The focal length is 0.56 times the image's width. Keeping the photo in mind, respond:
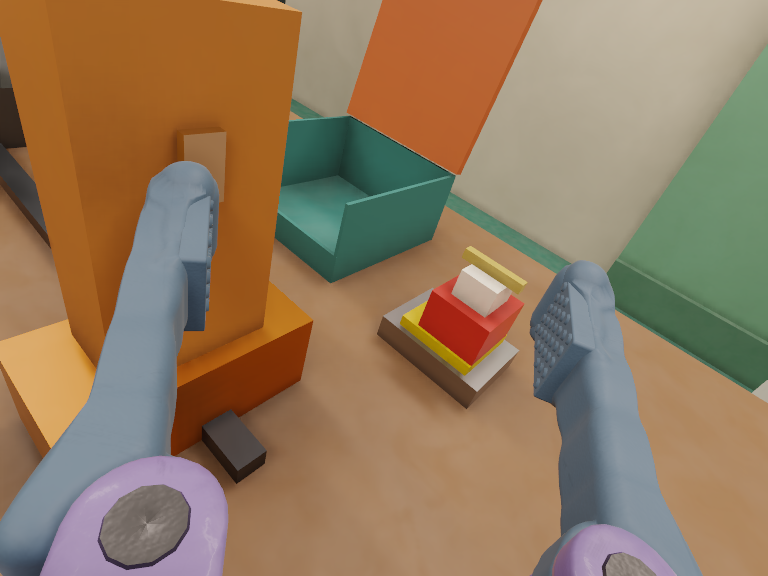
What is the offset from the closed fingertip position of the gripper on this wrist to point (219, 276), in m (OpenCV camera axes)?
(-0.069, 0.006, 0.044)

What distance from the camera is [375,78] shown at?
1.400ft

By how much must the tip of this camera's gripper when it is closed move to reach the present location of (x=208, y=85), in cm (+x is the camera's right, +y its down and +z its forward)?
(-5.4, -4.9, -0.5)

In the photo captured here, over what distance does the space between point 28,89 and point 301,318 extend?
0.14 metres

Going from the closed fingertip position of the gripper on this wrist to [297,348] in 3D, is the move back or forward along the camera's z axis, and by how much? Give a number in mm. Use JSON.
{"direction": "forward", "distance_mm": 105}

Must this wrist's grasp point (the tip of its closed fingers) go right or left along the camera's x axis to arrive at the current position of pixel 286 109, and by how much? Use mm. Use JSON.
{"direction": "left", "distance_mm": 37}

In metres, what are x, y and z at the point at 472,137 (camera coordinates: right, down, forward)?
(0.077, -0.130, 0.380)

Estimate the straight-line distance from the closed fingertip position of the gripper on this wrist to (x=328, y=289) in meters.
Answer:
0.21

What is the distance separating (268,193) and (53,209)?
0.230 feet

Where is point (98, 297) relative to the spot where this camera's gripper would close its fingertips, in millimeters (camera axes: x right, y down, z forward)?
(-95, 14, 8)

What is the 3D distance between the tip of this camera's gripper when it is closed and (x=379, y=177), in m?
0.34

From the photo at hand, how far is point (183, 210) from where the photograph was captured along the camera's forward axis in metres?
0.10

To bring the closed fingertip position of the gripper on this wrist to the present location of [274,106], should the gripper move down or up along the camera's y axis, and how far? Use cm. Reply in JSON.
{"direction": "up", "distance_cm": 5.2}

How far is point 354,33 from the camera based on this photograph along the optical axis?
2490 millimetres

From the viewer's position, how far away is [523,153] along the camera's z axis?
2.09m

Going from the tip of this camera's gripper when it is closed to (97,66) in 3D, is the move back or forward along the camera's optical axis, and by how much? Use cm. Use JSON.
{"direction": "back", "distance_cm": 2.8}

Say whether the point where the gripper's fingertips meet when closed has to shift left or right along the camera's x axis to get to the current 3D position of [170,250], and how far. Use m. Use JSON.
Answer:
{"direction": "left", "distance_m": 0.047}

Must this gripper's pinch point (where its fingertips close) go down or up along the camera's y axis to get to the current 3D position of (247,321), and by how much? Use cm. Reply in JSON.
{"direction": "down", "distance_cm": 2.7}

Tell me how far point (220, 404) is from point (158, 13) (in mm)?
165

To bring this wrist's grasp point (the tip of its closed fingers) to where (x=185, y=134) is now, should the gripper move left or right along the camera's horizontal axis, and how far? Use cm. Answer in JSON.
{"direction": "left", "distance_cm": 6.1}
